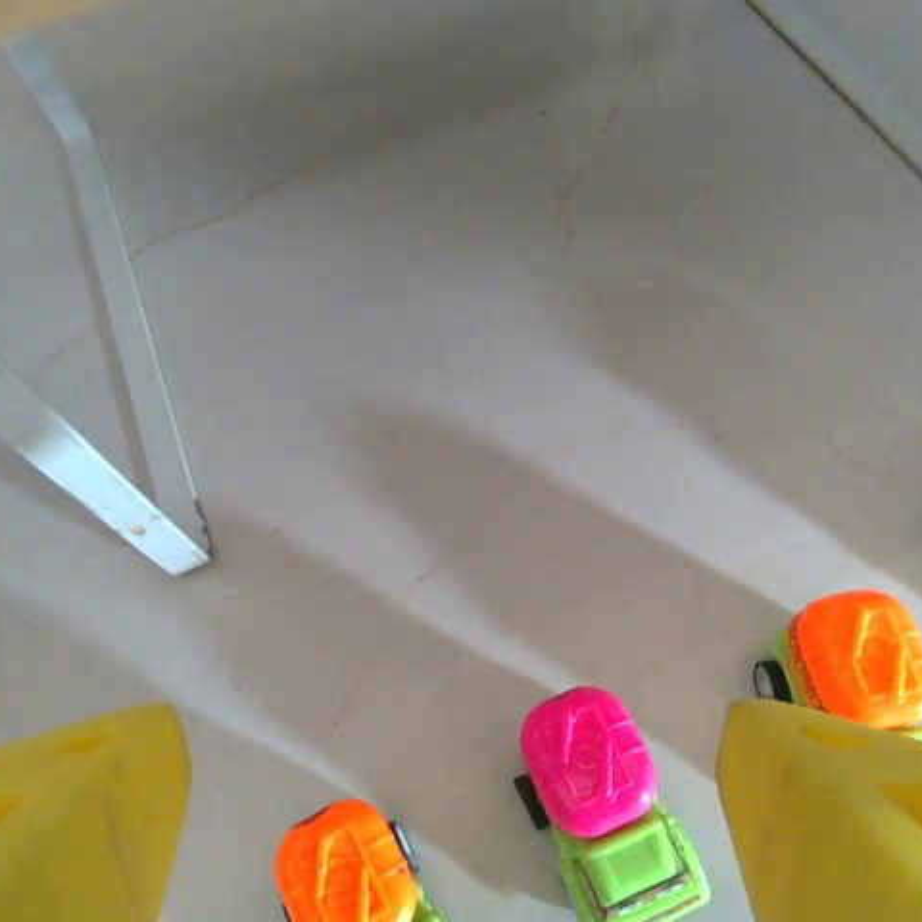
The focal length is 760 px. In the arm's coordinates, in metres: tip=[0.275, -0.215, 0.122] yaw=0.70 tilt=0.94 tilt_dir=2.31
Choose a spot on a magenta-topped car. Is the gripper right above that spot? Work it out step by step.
Magenta-topped car: at (602, 796)
Going straight down, the gripper lands at: (474, 803)
Offset right in the image: about 0.028 m
Offset up in the image: about -0.001 m
Image right, in the arm's axes = (cos(yaw), sin(yaw)) = (cos(0.70), sin(0.70)) = (0.765, 0.644)
Image up, in the arm's axes = (-sin(yaw), cos(yaw)) = (-0.644, 0.765)
Move = offset right * image right + offset up * image up = 0.028 * (0.765, 0.644) + (-0.001) * (-0.644, 0.765) = (0.022, 0.017) m
Goal = tip + move = (0.275, -0.215) + (0.022, 0.017) = (0.297, -0.198) m
Distance to move = sqrt(0.022^2 + 0.017^2) = 0.028 m
Lined up (within 0.02 m)? 0.028 >= 0.02, so no
